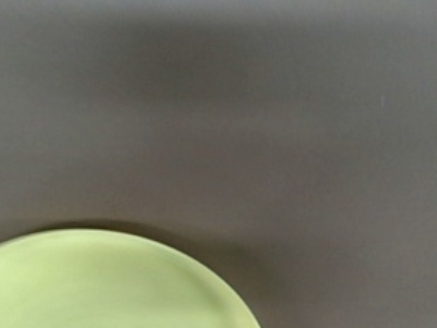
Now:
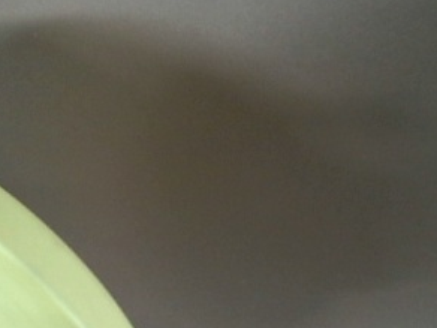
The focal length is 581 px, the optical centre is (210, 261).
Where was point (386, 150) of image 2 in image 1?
[248, 185]
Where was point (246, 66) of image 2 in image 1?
[138, 111]
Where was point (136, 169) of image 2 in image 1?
[30, 201]
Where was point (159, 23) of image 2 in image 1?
[65, 70]
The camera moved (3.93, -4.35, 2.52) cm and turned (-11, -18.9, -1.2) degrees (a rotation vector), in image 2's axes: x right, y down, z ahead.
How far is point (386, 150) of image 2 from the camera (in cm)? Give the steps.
In image 1: (248, 185)
Lens distortion: small
Corrected for the turn = (248, 185) rotated by (11, 18.9, 1.2) degrees = (463, 58)
Parallax in y = 58 - 150 = -92 px
Pixels from centre = 58 - 261 = -203 px
Depth = (focal length * move down - pixels from centre * move ahead) / parallax = (581 * (-4.35) - (-203) * 2.52) / (-92) = (-2527.35 - (-511.56)) / (-92) = -2015.79 / (-92) = 21.9 cm
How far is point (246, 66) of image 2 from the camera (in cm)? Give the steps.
In image 1: (138, 111)
Lens distortion: small
Corrected for the turn = (138, 111) rotated by (11, 18.9, 1.2) degrees = (339, -20)
Parallax in x = 339 - 246 = 93 px
Pixels from centre = 339 - 210 = 129 px
Depth = (focal length * move right - pixels from centre * move ahead) / parallax = (581 * 3.93 - 129 * 2.52) / 93 = (2283.33 - 325.08) / 93 = 1958.25 / 93 = 21.1 cm
